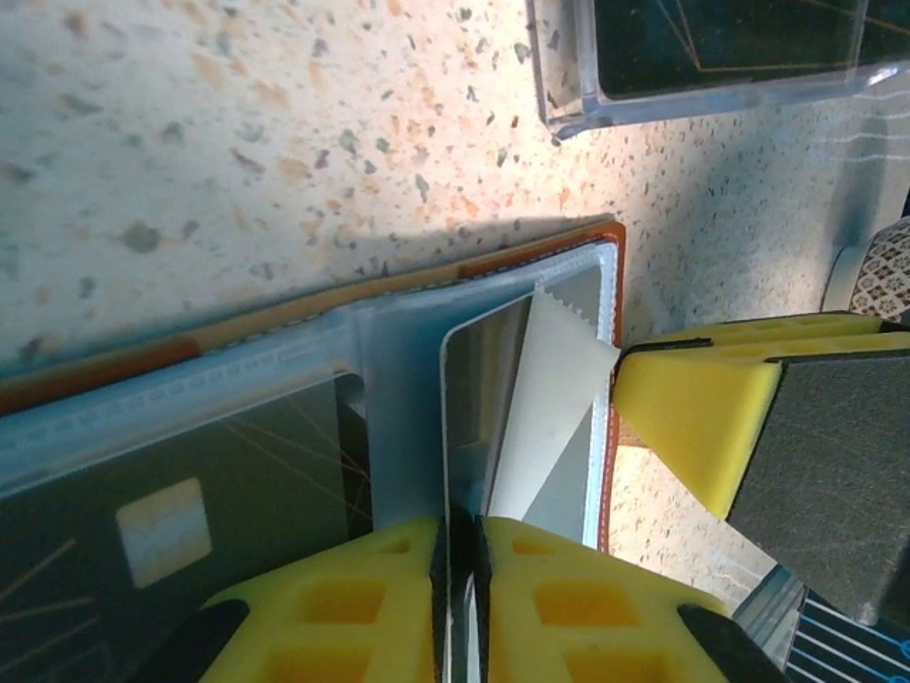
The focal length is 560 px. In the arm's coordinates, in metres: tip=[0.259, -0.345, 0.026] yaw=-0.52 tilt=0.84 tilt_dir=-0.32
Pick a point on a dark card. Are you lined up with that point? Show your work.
Dark card: pixel (491, 413)
Spot straight below the gripper: (444, 533)
Gap right in the picture ≈ 0.015 m
Gap up in the picture ≈ 0.017 m
Picture right, in the arm's axes = (cos(yaw), sin(yaw)) = (cos(-0.52), sin(-0.52)) = (0.868, -0.497)
Picture up, in the arm's axes = (-sin(yaw), cos(yaw)) = (0.497, 0.868)
Move = gap right × picture right + gap up × picture up = 0.015 × (0.868, -0.497) + 0.017 × (0.497, 0.868) = (0.021, 0.007) m
Goal = tip + move = (0.259, -0.345) + (0.021, 0.007) = (0.280, -0.338) m
Distance to move = √(0.021² + 0.007²) = 0.022 m
Lined up (within 0.02 m)? 0.022 ≥ 0.02, so no
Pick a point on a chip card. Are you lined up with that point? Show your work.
Chip card: pixel (213, 485)
Spot straight below the gripper: (444, 533)
Gap right in the picture ≈ -0.035 m
Gap up in the picture ≈ 0.023 m
Picture right, in the arm's axes = (cos(yaw), sin(yaw)) = (cos(-0.52), sin(-0.52)) = (0.868, -0.497)
Picture up, in the arm's axes = (-sin(yaw), cos(yaw)) = (0.497, 0.868)
Move = gap right × picture right + gap up × picture up = -0.035 × (0.868, -0.497) + 0.023 × (0.497, 0.868) = (-0.019, 0.037) m
Goal = tip + move = (0.259, -0.345) + (-0.019, 0.037) = (0.240, -0.308) m
Distance to move = √((-0.019)² + 0.037²) = 0.042 m
Lined up (within 0.02 m)? 0.042 ≥ 0.02, so no
